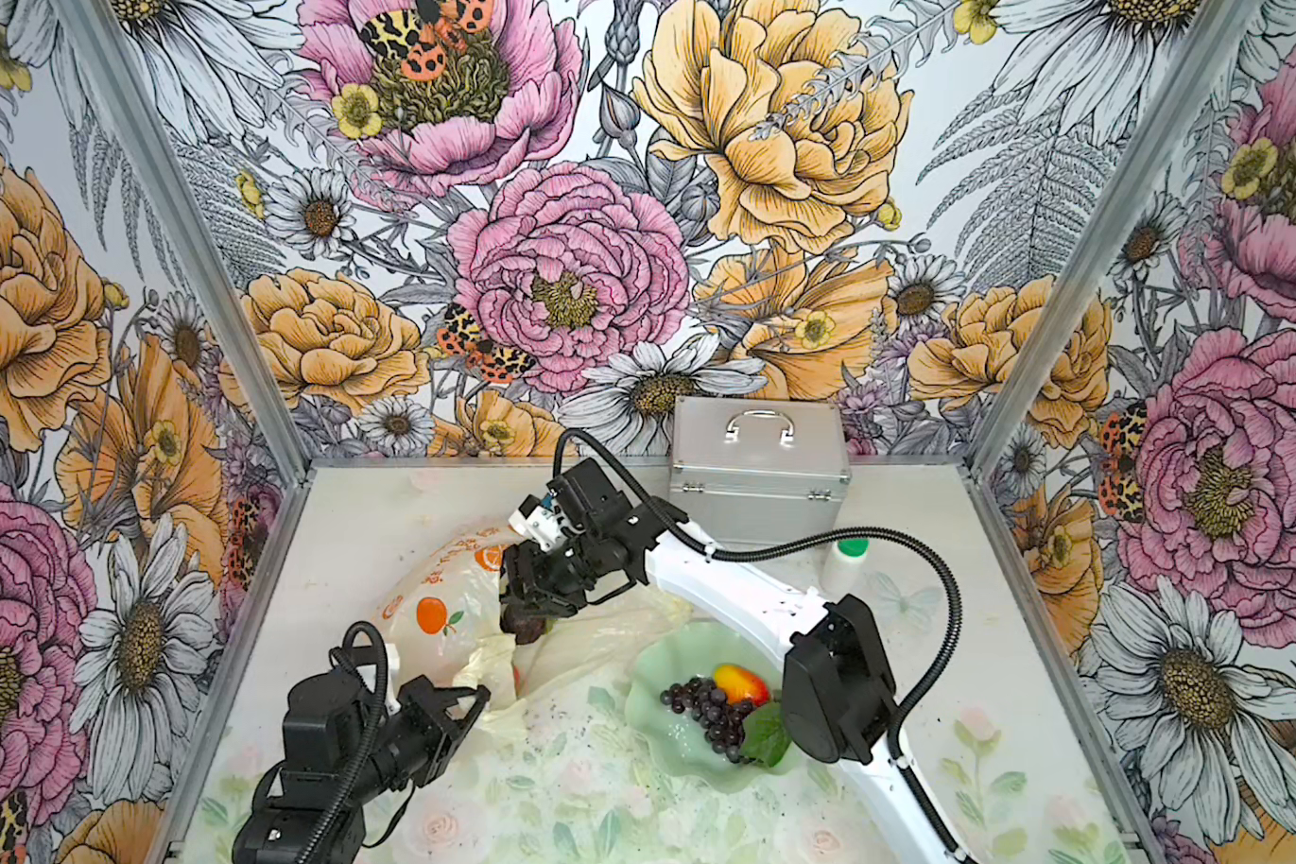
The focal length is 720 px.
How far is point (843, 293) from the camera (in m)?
1.04
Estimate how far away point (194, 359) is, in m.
0.99
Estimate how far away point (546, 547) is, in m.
0.85
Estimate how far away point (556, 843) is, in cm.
83.7
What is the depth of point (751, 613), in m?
0.64
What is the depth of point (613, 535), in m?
0.74
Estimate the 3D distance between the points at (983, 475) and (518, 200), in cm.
92.6
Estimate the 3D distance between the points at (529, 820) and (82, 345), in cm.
72.6
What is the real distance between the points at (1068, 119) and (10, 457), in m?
1.22
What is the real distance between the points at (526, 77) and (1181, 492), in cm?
91.3
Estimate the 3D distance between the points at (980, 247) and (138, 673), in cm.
123.1
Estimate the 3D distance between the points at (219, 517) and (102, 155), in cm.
46.9
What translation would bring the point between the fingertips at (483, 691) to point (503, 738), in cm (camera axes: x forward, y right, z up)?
-2.0, 2.4, -4.5
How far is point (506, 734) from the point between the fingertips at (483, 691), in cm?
5.5
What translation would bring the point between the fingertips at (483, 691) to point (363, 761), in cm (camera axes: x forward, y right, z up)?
-14.1, -8.1, -3.0
